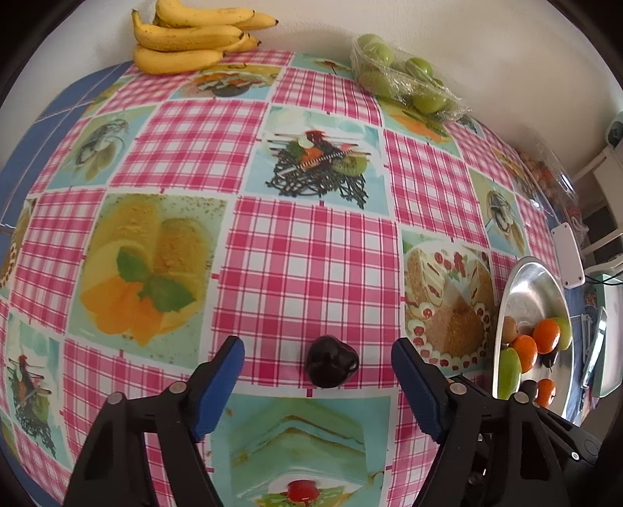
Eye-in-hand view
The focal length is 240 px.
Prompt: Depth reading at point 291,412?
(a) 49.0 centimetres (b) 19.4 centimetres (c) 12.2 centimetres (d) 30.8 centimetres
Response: c

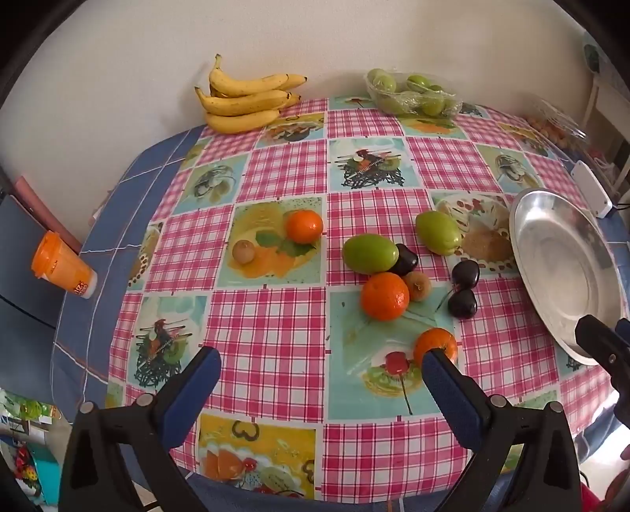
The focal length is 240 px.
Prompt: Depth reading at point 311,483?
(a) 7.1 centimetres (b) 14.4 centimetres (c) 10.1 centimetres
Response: b

